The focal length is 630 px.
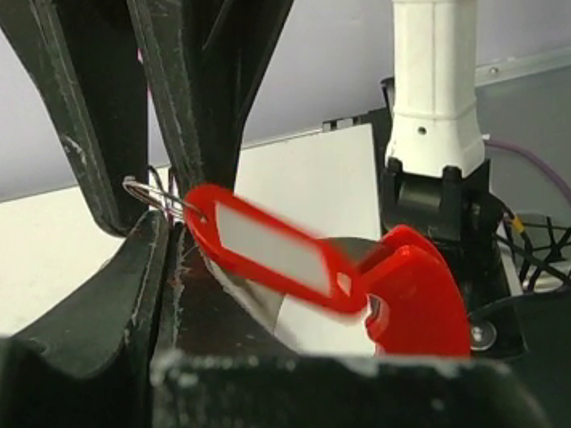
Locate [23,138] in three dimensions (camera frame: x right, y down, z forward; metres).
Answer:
(-0.404, -0.115, 0.923)

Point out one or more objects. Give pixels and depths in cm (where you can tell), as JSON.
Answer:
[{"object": "white arm link", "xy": [432, 39], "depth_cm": 46.7}, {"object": "key", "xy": [422, 305], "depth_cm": 17.1}, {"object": "keyring", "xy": [271, 252]}]

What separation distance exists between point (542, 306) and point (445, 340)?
1.461 ft

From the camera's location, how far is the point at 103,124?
0.500 feet

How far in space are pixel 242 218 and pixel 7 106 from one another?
2.805 feet

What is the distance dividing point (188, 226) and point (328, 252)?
0.151 feet

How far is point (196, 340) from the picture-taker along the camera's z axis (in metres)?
0.079

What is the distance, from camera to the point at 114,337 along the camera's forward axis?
0.078 meters

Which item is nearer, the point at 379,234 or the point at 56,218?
the point at 379,234

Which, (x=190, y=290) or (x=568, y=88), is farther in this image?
(x=568, y=88)

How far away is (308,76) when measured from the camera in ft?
2.730

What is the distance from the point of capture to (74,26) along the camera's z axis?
147 mm

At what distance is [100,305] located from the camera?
0.291ft

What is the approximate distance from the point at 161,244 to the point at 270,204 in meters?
0.652

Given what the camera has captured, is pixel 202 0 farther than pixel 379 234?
No

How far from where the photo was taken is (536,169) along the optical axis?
685 millimetres

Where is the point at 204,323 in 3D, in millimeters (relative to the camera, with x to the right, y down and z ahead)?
(-11, 14, 85)

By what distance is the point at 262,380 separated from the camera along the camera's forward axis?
0.034 metres
